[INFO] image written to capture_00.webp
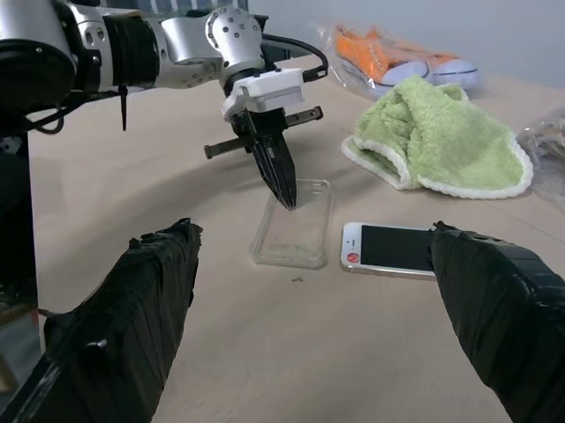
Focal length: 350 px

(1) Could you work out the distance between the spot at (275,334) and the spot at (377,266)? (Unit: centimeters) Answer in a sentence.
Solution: Taking depth into account, the spot at (275,334) and the spot at (377,266) are 9.5 cm apart.
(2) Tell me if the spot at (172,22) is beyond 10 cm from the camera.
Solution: yes
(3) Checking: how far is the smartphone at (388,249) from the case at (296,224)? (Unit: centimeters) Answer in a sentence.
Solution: The straight-line distance between the smartphone at (388,249) and the case at (296,224) is 8.3 cm.
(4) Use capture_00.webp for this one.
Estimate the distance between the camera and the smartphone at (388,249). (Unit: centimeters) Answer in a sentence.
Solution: In camera coordinates, the smartphone at (388,249) has a depth of 28.1 cm.
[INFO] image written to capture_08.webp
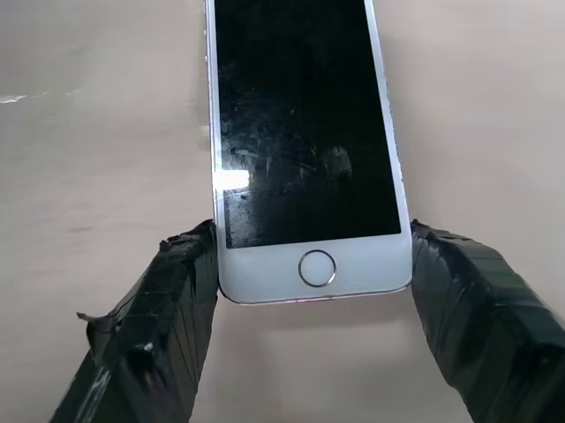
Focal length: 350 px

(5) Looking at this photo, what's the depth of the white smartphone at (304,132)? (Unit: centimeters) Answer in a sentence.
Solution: The range from the camera to the white smartphone at (304,132) is 10.3 cm.
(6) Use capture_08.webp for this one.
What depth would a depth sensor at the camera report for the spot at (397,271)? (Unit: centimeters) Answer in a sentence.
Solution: The camera is separated from the spot at (397,271) by 9.4 cm.
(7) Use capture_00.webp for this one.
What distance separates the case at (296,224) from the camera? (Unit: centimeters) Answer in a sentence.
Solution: Along the camera's viewing axis, the case at (296,224) is 31.6 cm out.
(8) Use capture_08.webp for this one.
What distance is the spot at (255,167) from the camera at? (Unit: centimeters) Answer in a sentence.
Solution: In camera coordinates, the spot at (255,167) has a depth of 10.1 cm.
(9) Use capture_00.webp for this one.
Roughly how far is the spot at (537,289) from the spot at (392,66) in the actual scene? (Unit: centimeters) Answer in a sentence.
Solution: The distance of the spot at (537,289) from the spot at (392,66) is about 50.4 cm.
